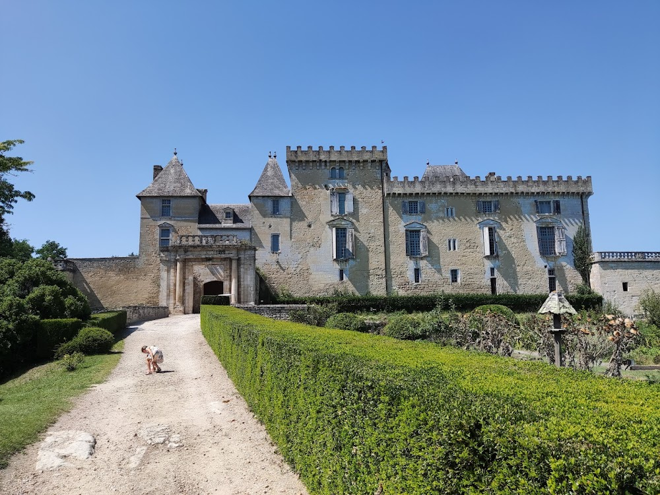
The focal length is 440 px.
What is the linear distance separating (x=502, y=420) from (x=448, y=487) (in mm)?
659

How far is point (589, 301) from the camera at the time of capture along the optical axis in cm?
3447

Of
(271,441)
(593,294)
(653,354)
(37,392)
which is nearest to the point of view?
(271,441)

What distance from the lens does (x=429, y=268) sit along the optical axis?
36.5 metres

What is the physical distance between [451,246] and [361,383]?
3405cm

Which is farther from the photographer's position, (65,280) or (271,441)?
(65,280)

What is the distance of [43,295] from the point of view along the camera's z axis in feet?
57.3

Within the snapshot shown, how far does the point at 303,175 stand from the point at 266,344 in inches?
1180

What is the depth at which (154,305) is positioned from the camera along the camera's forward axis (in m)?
32.0

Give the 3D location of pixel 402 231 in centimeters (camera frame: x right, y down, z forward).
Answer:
(605, -129, 3691)

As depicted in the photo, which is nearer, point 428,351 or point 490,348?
point 428,351

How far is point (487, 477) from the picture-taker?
279 cm

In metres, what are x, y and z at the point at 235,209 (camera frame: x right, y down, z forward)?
(-8.13, -3.26, 38.16)

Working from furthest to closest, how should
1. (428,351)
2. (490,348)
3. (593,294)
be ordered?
(593,294)
(490,348)
(428,351)

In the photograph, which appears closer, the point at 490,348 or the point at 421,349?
the point at 421,349

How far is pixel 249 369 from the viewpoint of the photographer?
9.19 m

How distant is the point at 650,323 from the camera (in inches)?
1022

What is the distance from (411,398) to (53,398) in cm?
992

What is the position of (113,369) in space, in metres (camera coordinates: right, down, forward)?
(-6.50, 3.68, 13.37)

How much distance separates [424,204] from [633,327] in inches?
1092

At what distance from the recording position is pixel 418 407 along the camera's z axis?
3.44 metres

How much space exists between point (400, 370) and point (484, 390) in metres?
1.03

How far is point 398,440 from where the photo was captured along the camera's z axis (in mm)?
3621
